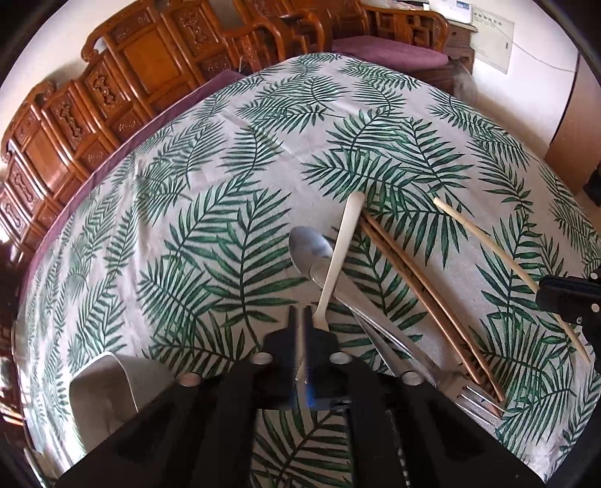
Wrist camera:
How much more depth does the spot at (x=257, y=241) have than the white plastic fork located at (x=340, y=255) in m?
0.026

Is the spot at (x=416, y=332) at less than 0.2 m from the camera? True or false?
true

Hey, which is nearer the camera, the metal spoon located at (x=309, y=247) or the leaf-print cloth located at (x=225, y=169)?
metal spoon

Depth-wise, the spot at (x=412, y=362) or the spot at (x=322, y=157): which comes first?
spot at (x=412, y=362)

